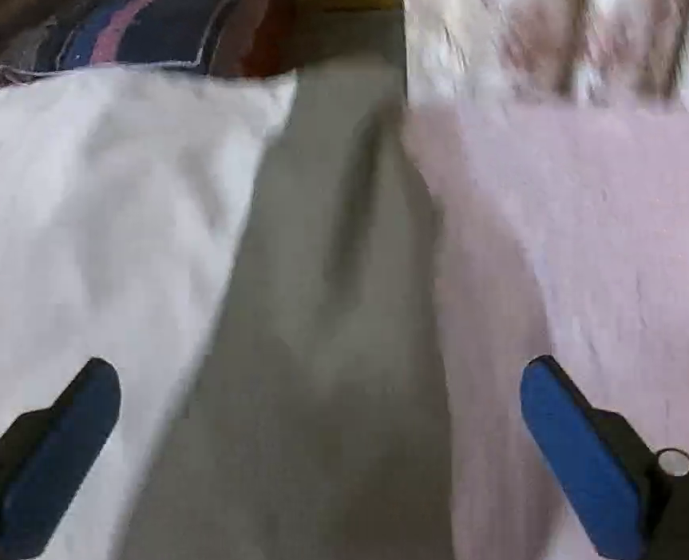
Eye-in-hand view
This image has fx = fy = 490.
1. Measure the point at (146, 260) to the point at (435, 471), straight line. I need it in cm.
16.8 centimeters
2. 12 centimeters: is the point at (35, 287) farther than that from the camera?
yep
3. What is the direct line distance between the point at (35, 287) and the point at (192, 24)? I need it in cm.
106.2 centimeters
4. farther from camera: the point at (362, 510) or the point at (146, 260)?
the point at (146, 260)
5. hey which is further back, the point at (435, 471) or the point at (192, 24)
the point at (192, 24)
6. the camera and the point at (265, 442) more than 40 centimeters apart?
nope
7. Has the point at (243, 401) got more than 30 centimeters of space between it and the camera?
nope
